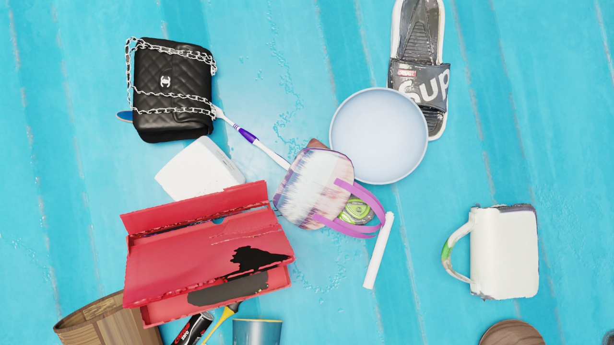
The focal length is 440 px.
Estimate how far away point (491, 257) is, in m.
0.669
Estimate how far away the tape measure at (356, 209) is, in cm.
72.5
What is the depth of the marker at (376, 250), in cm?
73.0
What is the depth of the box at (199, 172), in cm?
70.1
